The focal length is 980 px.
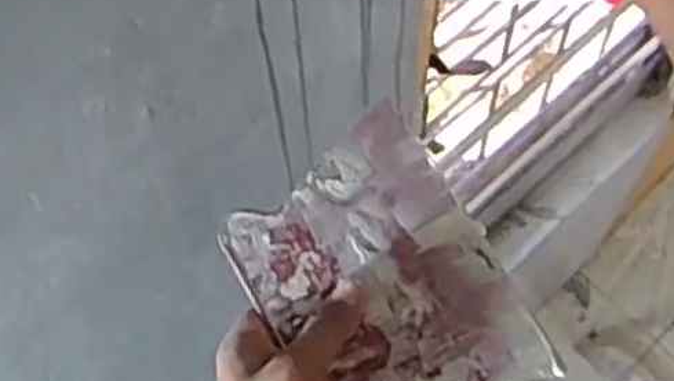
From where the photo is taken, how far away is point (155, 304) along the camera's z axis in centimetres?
63.3

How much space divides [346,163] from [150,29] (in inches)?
6.50

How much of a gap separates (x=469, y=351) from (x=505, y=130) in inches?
41.29

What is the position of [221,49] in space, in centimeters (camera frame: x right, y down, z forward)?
(-5.5, -6.7, 45.7)

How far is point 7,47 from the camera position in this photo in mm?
346

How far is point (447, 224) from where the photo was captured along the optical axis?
52.8 centimetres

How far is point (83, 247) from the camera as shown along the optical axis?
19.68 inches

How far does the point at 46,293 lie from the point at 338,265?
153mm

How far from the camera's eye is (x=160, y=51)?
1.385 feet

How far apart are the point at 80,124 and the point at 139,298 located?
0.708 ft

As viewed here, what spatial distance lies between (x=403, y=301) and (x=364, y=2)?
0.528 ft

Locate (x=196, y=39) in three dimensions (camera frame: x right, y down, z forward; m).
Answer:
(-0.063, -0.068, 0.436)

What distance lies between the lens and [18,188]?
16.51 inches

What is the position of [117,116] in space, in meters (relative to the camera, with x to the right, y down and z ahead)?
(-0.098, -0.033, 0.434)

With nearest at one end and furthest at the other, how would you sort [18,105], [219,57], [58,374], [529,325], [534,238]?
[18,105]
[219,57]
[529,325]
[58,374]
[534,238]

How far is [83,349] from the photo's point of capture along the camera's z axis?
596 mm

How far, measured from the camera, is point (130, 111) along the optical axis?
0.439 m

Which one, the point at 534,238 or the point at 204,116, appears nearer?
the point at 204,116

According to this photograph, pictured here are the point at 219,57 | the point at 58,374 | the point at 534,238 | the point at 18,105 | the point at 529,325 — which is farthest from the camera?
the point at 534,238

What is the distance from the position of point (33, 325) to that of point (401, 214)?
0.671ft

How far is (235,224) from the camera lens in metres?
0.524

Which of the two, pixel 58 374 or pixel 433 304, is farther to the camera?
pixel 58 374

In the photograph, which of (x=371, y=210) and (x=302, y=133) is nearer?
(x=371, y=210)
